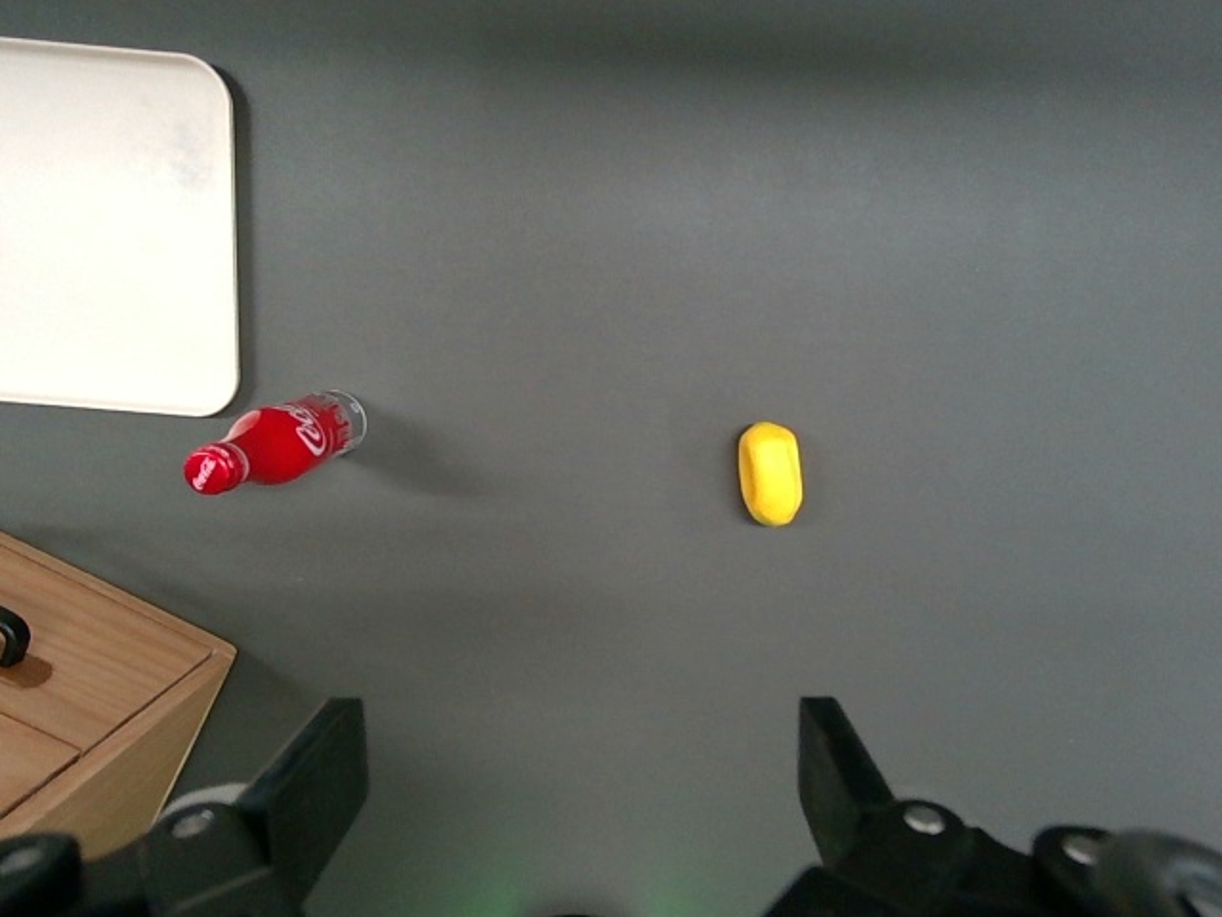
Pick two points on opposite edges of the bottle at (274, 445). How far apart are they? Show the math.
Actual size ≈ 5.2 cm
Edges: (263, 407), (285, 482)
Apparent size = √((285 − 263)² + (482 − 407)²) = 78 px
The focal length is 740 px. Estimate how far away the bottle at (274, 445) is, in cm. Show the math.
Distance = focal length × actual size ÷ apparent size = 740 × 5.2 ÷ 78 = 49.3 cm
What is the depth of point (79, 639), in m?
0.547
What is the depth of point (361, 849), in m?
0.670
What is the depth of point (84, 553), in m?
0.614
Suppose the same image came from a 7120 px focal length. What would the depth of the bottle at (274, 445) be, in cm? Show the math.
Distance = focal length × actual size ÷ apparent size = 7120 × 5.2 ÷ 78 = 474.7 cm
